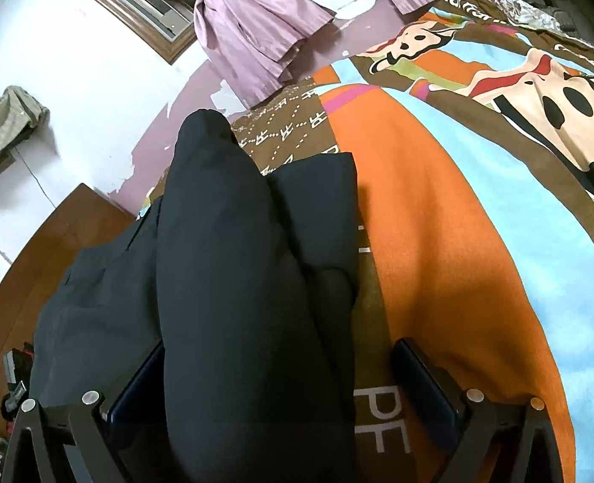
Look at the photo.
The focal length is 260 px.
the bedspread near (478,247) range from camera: 91mm.
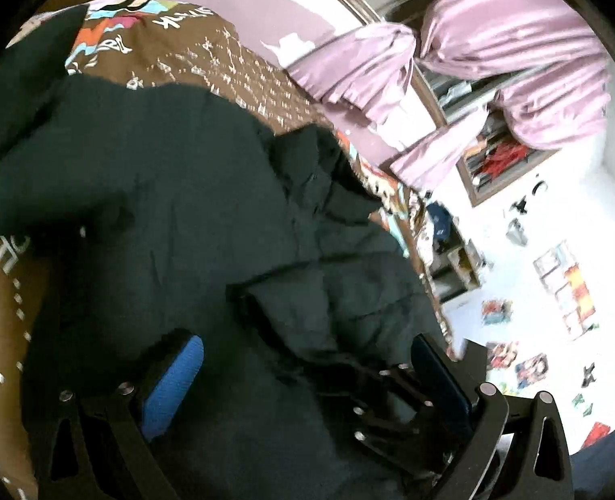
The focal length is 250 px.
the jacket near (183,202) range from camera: 159mm.
